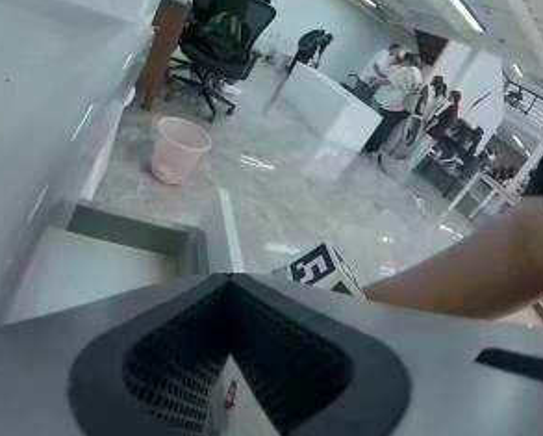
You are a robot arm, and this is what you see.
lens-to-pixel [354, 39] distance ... 5.09 m
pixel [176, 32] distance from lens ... 1.32 m
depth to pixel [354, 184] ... 2.82 m
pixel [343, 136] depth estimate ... 3.59 m
